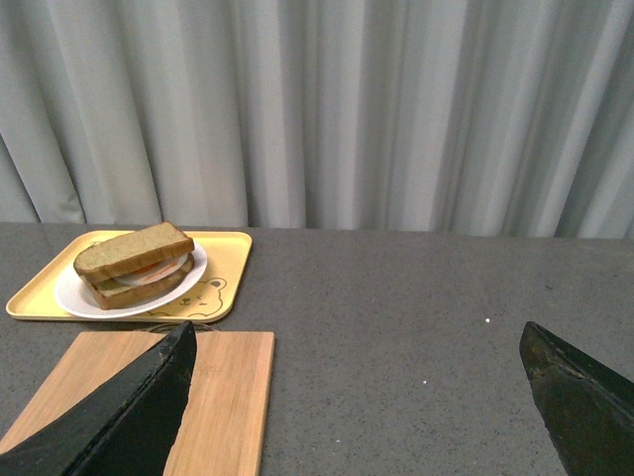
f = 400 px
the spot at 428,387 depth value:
43 cm
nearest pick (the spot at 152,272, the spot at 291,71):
The spot at 152,272
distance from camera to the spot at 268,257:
66 cm
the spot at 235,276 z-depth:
60 cm
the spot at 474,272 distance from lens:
62 cm
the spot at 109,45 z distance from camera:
58 cm
